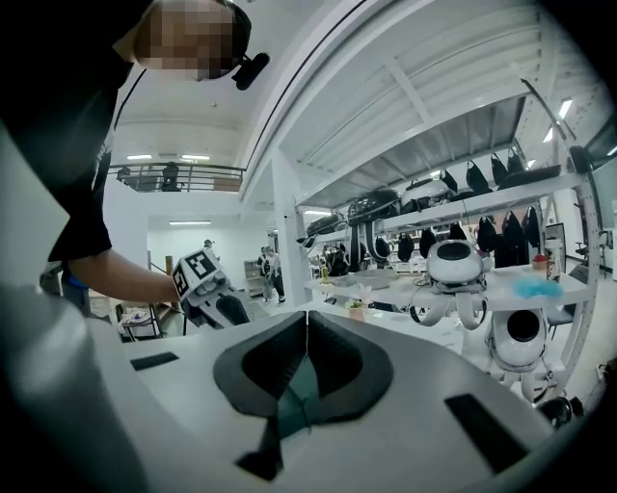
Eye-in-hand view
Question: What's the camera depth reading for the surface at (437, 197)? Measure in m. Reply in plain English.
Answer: Close to 0.55 metres.

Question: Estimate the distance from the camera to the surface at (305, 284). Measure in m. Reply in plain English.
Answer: Roughly 1.46 metres.

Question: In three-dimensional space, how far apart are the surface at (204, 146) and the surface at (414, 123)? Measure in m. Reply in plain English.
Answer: My estimate is 6.11 metres.

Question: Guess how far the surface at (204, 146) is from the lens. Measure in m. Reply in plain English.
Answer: Roughly 4.03 metres.

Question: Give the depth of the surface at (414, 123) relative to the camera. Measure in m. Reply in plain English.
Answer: Close to 1.35 metres.

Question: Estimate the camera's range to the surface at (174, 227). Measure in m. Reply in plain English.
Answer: Estimated at 3.05 metres.

